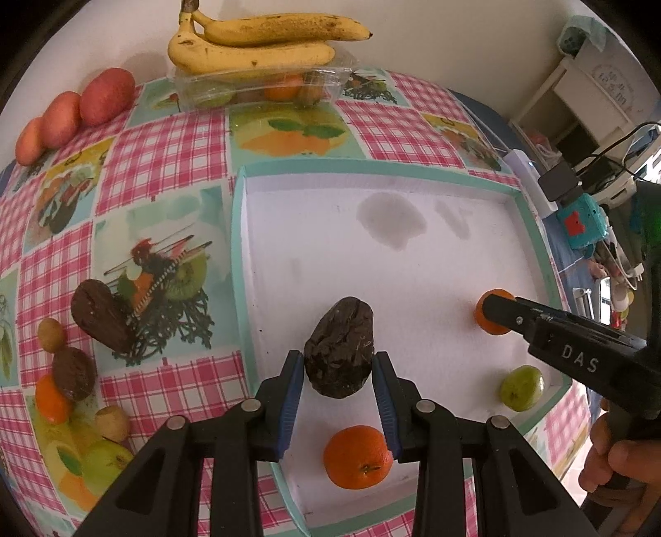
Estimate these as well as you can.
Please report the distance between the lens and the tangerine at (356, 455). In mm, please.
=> Around 109 mm.
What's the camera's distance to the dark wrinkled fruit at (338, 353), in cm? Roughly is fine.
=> Around 12 cm.
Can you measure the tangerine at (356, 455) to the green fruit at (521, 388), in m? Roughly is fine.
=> Around 0.14 m.
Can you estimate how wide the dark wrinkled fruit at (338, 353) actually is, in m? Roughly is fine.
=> Around 0.03 m.
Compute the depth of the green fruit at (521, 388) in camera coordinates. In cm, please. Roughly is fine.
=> Around 15 cm.
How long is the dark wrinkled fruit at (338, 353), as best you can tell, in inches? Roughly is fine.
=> Around 2 in.
